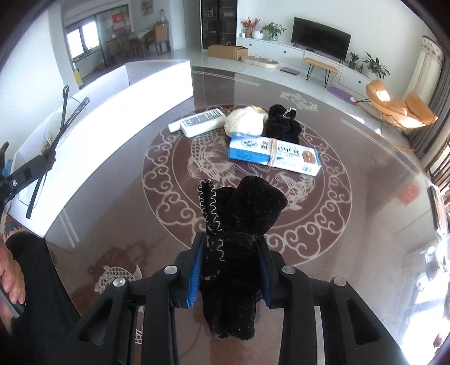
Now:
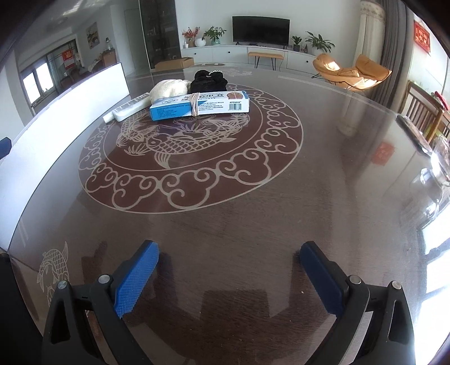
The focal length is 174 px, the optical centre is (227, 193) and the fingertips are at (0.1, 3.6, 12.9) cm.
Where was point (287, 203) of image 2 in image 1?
[322, 276]
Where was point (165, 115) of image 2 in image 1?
[243, 157]
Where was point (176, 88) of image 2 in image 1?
[254, 125]
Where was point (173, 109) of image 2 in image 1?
[252, 155]
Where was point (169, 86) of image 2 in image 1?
[247, 119]
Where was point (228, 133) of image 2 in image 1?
[297, 199]
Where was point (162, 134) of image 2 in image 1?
[239, 180]
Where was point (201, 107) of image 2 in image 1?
[278, 161]
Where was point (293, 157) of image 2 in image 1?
[338, 237]
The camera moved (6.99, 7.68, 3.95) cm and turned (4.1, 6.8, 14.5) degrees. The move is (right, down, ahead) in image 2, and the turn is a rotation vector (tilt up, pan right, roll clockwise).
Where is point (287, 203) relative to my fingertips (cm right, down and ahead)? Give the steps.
In image 1: (322, 276)
Lens distortion: too large to triangulate
Depth ≈ 14.0 cm
Right of the camera ≈ 5.0 cm
Down from the camera ≈ 0.9 cm
Offset = (right, down, depth) − fingertips = (5.0, 0.9, 14.0) − (0.1, 3.6, 12.9) = (4.9, -2.7, 1.1) cm
Would the fingertips close on that exact spot? no
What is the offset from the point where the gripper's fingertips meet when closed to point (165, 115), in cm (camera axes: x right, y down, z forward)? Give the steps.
In image 1: (243, 157)
Lens distortion: too large to triangulate
Depth ≈ 22.1 cm
Right of the camera ≈ -9.0 cm
Down from the camera ≈ -11.2 cm
Offset = (right, down, depth) − fingertips = (-9.0, -11.2, 22.1) − (0.1, 3.6, 12.9) = (-9.1, -14.8, 9.2) cm
Would the fingertips close on that exact spot? no
